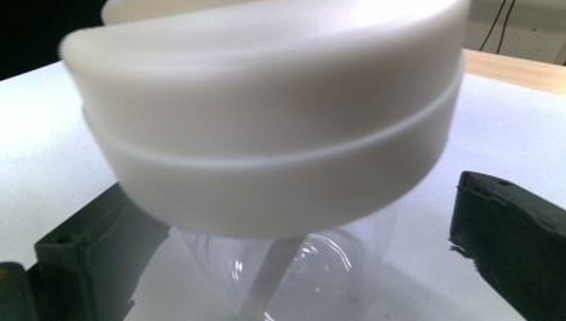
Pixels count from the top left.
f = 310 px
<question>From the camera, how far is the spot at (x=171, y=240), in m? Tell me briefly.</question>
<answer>I'd estimate 0.161 meters.</answer>
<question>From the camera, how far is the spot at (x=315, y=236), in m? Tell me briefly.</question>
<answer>I'd estimate 0.154 meters.</answer>
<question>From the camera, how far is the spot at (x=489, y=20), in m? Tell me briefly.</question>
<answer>I'd estimate 1.128 meters.</answer>
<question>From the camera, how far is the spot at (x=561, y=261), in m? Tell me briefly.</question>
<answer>I'd estimate 0.063 meters.</answer>
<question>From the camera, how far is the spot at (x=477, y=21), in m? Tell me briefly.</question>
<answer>I'd estimate 1.154 meters.</answer>
